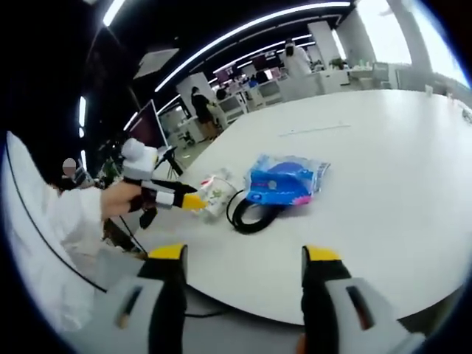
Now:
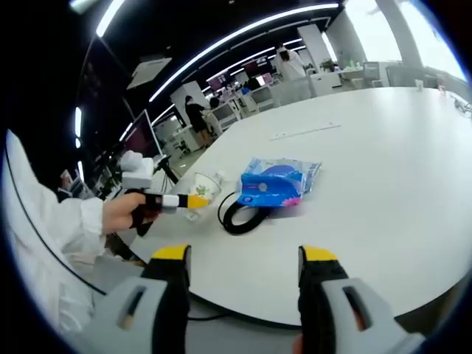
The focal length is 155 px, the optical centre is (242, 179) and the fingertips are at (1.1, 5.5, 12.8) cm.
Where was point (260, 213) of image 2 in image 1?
[271, 212]
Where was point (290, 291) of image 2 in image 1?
[294, 291]
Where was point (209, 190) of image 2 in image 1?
[216, 186]
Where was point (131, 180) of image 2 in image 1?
[131, 170]
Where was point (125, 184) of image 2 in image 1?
[126, 174]
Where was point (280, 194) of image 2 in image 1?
[290, 192]
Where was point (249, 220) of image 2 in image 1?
[261, 218]
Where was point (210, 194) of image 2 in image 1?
[217, 190]
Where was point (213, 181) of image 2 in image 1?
[220, 176]
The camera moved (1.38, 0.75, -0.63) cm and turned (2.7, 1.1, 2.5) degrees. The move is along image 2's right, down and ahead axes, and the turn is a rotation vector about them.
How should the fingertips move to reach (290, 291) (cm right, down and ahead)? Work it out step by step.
In image 1: (294, 291)
Lens distortion: too large to triangulate
Estimated depth ≈ 16.9 cm
Right of the camera ≈ 6.7 cm
Down from the camera ≈ 16.0 cm
Offset = (right, down, depth) − fingertips = (6.7, 16.0, 16.9) − (1.1, 5.5, 12.8) = (5.6, 10.5, 4.1) cm
Between the fingers? no
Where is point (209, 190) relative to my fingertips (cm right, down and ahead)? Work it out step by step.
In image 1: (216, 186)
Lens distortion: small
Corrected for the turn = (216, 186) rotated by (-2.7, -1.1, -2.5) degrees = (213, 195)
Shift in y = 195 − 190 = 5 px, too small to triangulate
Estimated depth ≈ 33.4 cm
Right of the camera ≈ -7.3 cm
Down from the camera ≈ 2.5 cm
Offset = (right, down, depth) − fingertips = (-7.3, 2.5, 33.4) − (1.1, 5.5, 12.8) = (-8.4, -3.0, 20.6) cm
Between the fingers? no
